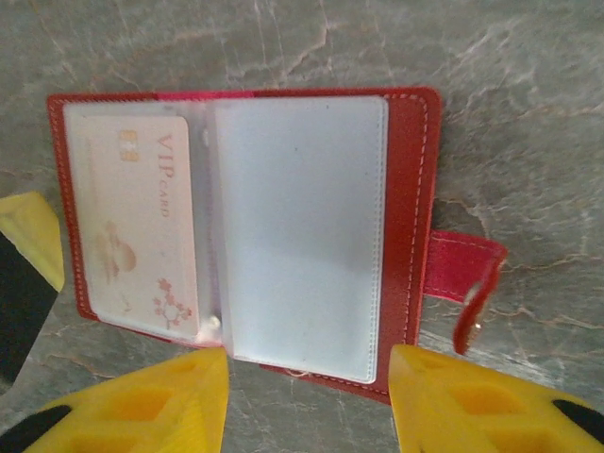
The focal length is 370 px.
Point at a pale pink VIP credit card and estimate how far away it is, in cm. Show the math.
Pixel: (132, 226)
Opposite edges: (123, 116), (157, 335)
Span in pixels = sqrt((157 - 123)**2 + (335 - 116)**2) = 222 px
Actual span ~ 9.2 cm
Depth = focal length * actual span / span in pixels = 370 * 9.2 / 222 = 15.3 cm
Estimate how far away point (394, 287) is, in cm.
11.7
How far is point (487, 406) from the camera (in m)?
0.072
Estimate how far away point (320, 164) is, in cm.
11.5
